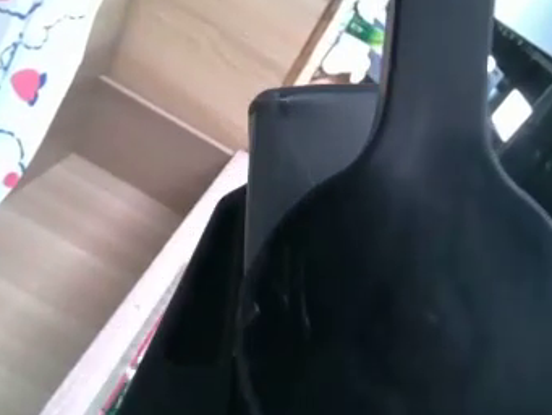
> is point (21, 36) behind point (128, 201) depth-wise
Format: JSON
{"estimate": false}
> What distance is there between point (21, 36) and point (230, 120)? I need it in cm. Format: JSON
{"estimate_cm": 39.7}
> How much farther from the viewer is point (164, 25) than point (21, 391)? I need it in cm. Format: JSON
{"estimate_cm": 23.4}
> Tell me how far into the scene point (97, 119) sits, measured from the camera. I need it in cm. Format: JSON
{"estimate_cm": 83.0}
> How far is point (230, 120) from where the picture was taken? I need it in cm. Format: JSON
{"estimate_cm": 81.5}
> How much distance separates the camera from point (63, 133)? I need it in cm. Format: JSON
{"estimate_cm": 82.0}
